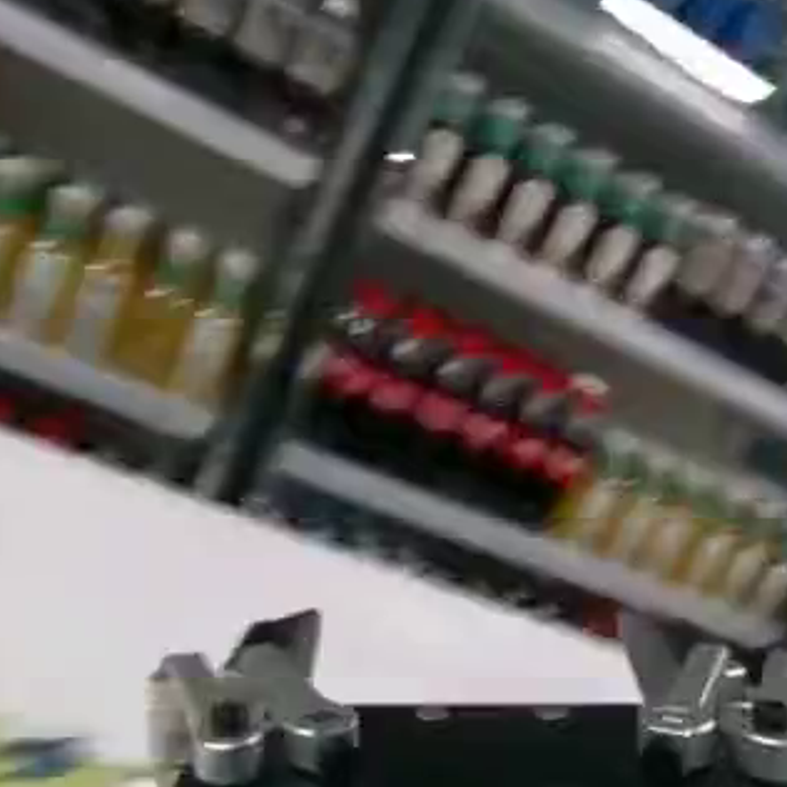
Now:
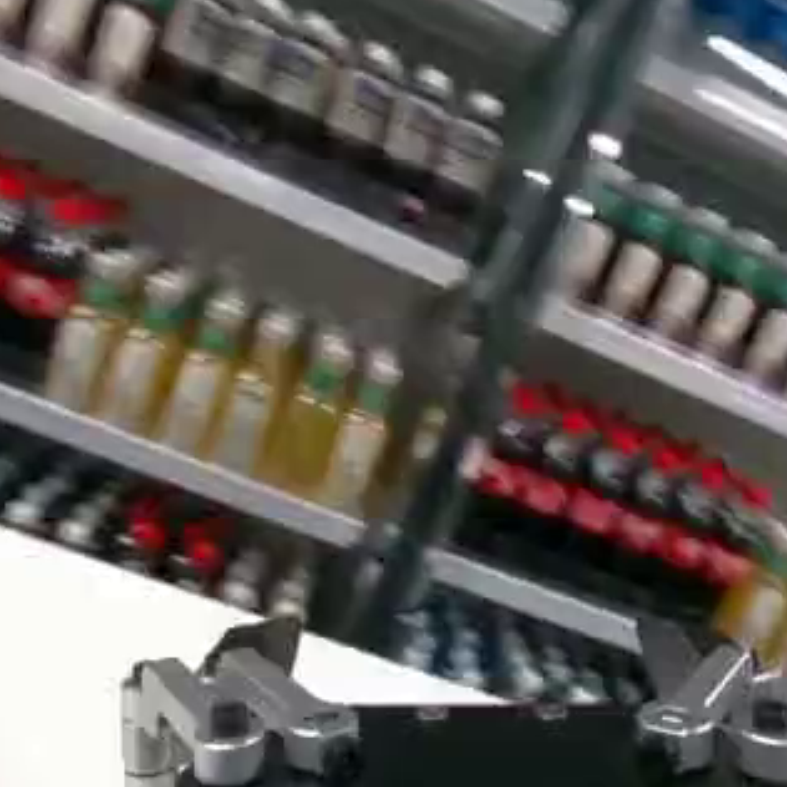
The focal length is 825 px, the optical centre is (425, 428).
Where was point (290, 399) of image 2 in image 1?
[141, 291]
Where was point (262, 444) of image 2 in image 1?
[112, 335]
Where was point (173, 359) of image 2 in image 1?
[17, 246]
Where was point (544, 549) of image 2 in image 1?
[390, 446]
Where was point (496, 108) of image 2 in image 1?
[350, 8]
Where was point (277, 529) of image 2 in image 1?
[127, 419]
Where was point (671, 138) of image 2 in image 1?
[520, 56]
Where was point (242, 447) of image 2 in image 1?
[92, 336]
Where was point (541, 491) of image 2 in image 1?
[390, 391]
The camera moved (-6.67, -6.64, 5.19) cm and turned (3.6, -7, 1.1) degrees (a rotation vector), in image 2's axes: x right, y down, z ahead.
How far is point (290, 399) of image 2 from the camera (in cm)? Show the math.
In image 1: (141, 291)
Lens distortion: small
Corrected for the turn = (141, 291) rotated by (-3.6, 7, -1.1) degrees = (250, 352)
Shift in y = 352 - 399 = -47 px
Pixels from centre = 352 - 428 = -76 px
Depth = (focal length · move down - pixels from centre · move ahead) / shift = (825 · (-6.64) - (-76) · 5.19) / (-47) = (-5478 - (-394.44)) / (-47) = -5083.56 / (-47) = 108.2 cm
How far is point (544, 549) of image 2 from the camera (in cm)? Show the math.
In image 1: (390, 446)
Lens distortion: small
Corrected for the turn = (390, 446) rotated by (-3.6, 7, -1.1) degrees = (492, 498)
Shift in x = 492 - 544 = -52 px
Pixels from centre = 492 - 425 = 67 px
Depth = (focal length · move right - pixels from centre · move ahead) / shift = (825 · (-6.67) - 67 · 5.19) / (-52) = (-5502.75 - 347.73) / (-52) = -5850.48 / (-52) = 112.5 cm
